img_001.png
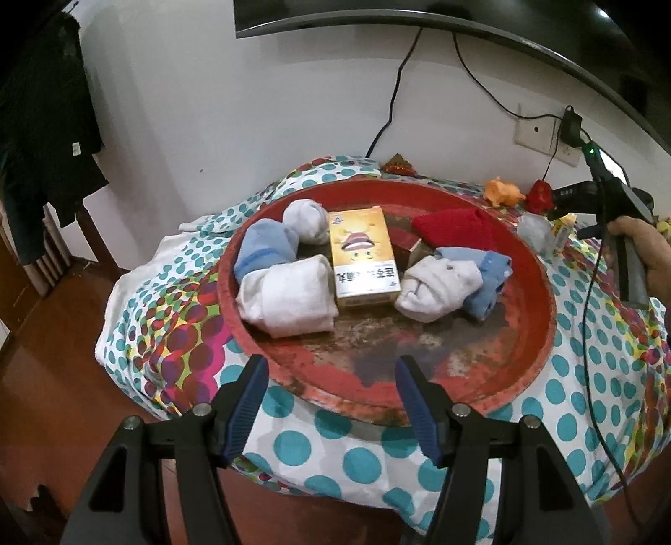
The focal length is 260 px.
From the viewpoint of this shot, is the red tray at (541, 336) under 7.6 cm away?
No.

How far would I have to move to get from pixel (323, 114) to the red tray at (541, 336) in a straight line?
About 50 cm.

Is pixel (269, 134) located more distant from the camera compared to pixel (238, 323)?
Yes.

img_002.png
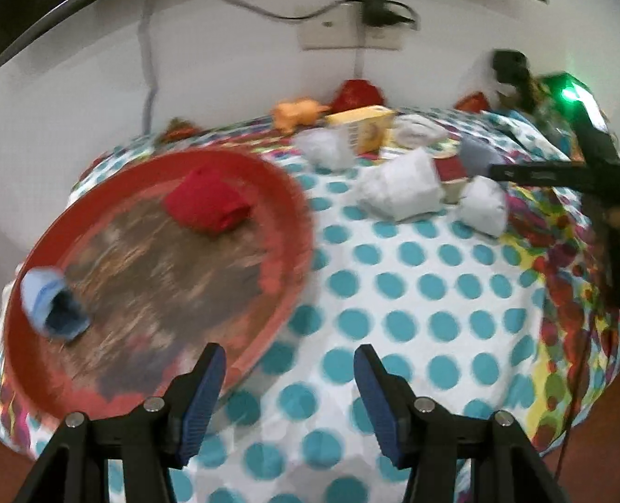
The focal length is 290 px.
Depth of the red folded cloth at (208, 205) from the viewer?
About 22 cm.

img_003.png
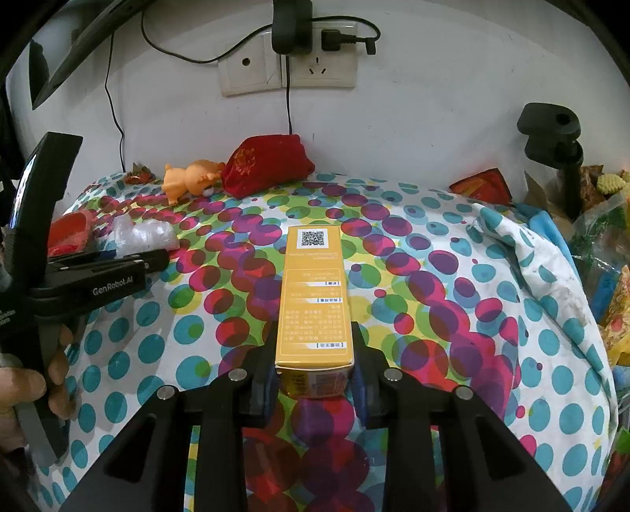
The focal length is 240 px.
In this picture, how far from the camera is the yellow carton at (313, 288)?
About 10 cm.

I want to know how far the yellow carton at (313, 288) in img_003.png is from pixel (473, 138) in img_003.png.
About 27 cm.

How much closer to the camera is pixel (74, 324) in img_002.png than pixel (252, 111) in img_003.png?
7 cm.

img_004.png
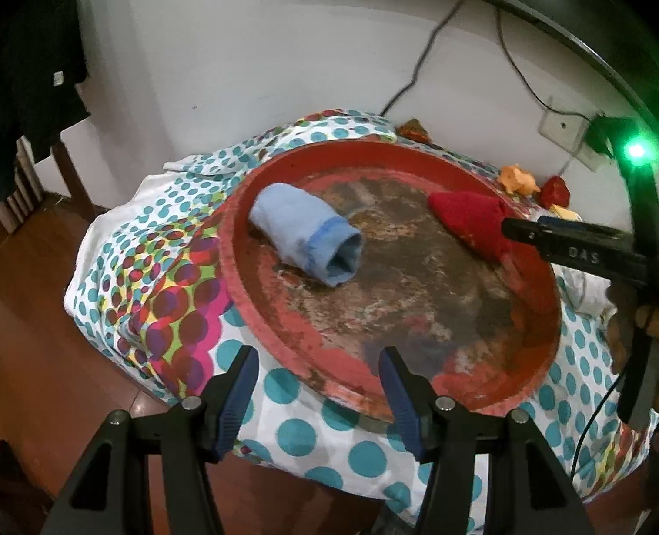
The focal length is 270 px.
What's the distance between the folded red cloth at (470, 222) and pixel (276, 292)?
About 20 cm.

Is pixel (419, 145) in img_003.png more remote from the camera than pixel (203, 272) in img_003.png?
Yes.

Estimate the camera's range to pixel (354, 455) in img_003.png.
About 9 cm.

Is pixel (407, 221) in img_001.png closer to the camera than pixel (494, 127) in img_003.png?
No.

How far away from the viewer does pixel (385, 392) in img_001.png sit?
About 17 cm.

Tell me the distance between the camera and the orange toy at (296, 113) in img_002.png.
About 37 cm.

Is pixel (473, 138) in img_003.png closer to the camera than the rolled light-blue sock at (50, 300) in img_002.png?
No.

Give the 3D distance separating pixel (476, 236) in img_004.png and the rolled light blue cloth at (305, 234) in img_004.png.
About 17 cm.

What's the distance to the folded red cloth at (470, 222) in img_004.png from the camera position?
About 24 cm.

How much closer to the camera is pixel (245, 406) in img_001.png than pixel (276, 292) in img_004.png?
12 cm.

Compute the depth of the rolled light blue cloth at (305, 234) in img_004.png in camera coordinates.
About 18 cm.

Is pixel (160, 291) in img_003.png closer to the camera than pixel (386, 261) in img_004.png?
Yes.

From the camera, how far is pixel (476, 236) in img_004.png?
About 24 cm.

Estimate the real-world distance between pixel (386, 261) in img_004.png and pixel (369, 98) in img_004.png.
About 35 cm.

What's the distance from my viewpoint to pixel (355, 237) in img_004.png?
About 20 cm.

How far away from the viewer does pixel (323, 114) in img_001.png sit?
About 42 cm.

